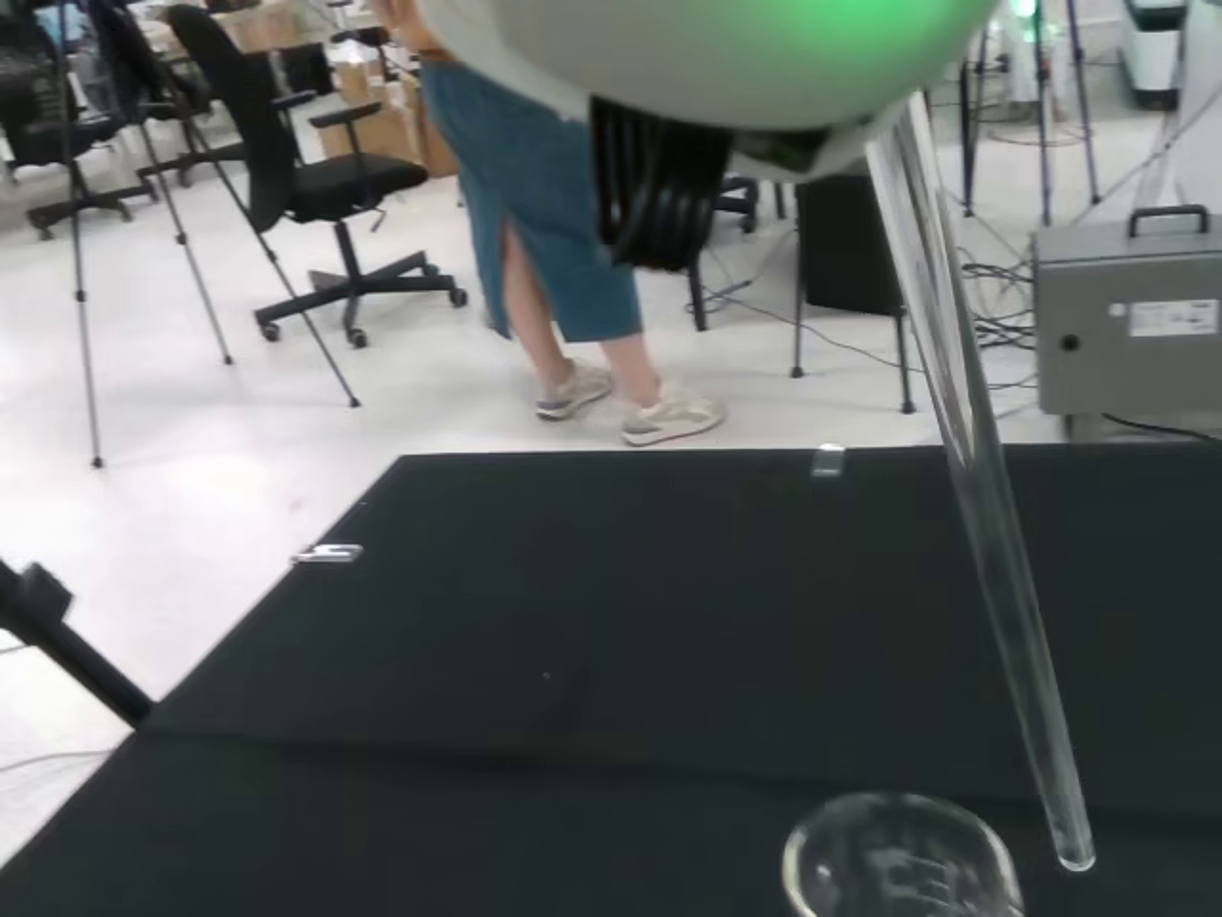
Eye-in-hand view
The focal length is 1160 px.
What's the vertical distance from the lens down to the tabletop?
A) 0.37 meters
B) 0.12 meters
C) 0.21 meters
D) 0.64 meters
A)
